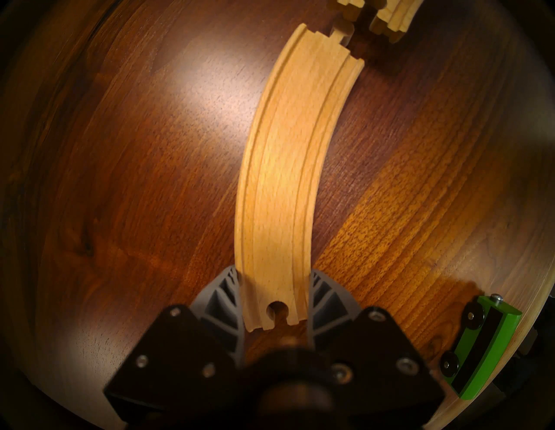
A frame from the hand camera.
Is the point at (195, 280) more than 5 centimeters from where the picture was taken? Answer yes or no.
yes

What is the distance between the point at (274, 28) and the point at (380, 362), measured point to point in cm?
16.0

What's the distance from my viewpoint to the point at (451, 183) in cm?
11.6

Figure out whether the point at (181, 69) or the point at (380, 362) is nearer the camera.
point at (380, 362)

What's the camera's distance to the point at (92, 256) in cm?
12.2

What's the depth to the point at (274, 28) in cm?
10.4

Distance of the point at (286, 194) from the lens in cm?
10.5

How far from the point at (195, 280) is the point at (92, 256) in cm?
7.5

